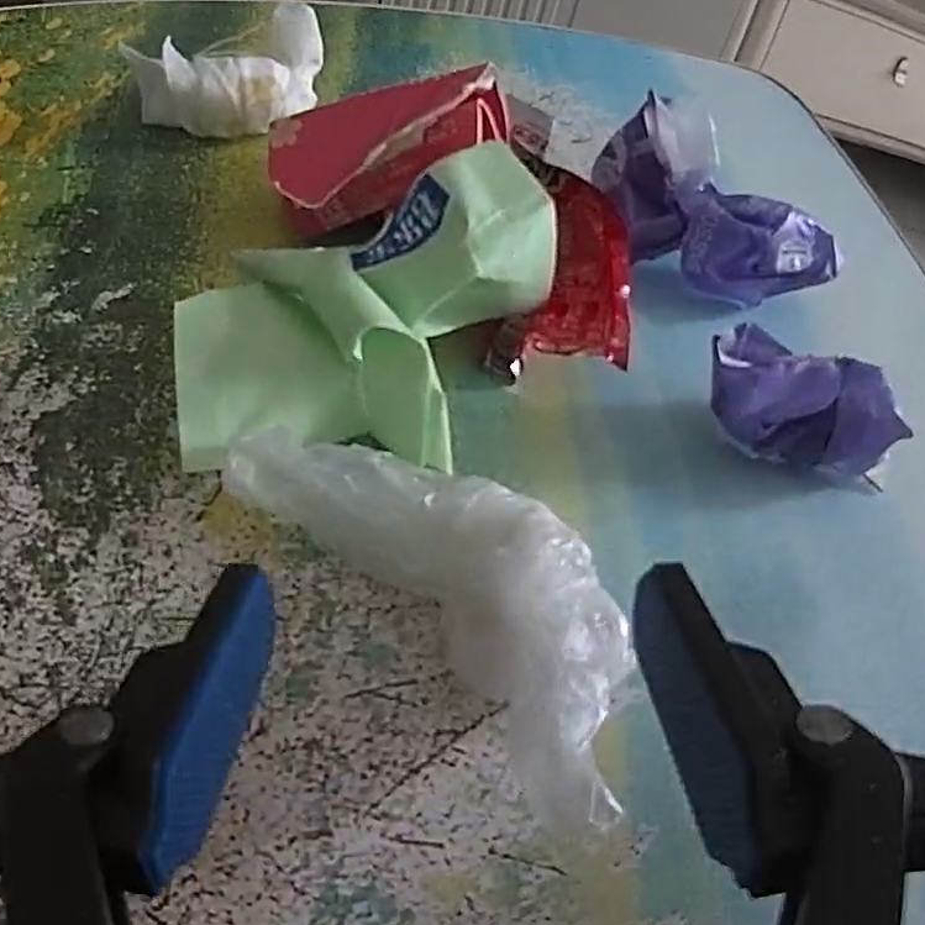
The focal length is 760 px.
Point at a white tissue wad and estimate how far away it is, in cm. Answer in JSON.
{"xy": [208, 94], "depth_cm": 24.0}
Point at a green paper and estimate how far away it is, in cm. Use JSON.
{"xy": [318, 351], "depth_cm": 17.1}
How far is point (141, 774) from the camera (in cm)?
6.9
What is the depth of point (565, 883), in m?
0.126
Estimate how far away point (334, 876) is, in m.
0.120
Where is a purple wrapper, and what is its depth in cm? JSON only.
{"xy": [811, 411], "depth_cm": 18.4}
